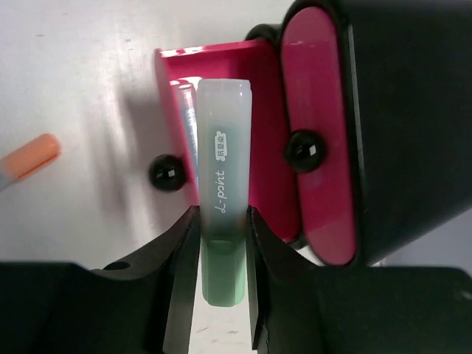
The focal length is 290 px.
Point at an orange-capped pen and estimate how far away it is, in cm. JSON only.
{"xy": [41, 150], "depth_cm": 23.5}
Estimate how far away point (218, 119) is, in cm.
11.7
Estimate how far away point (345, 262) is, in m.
0.205
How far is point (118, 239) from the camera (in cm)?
29.0
